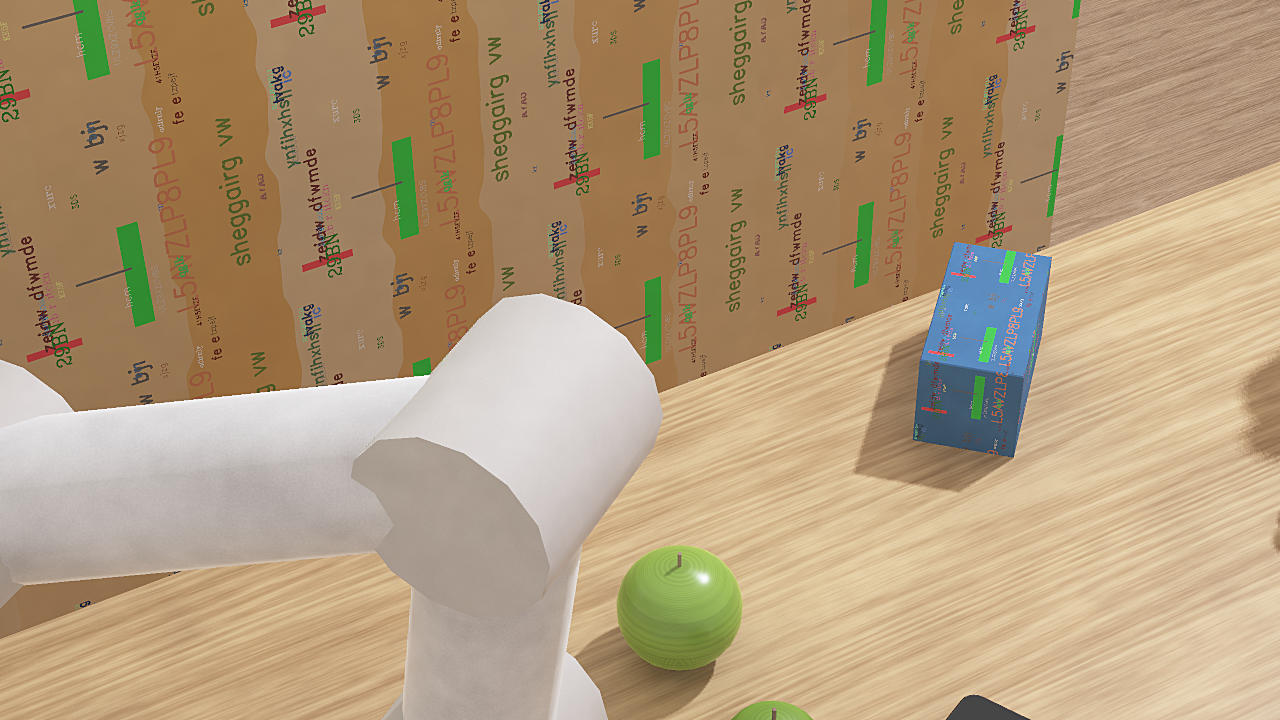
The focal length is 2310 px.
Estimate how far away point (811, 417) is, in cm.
157.8
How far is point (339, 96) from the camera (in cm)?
170.8
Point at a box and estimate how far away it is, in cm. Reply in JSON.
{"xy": [981, 349], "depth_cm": 152.1}
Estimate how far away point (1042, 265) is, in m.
1.59
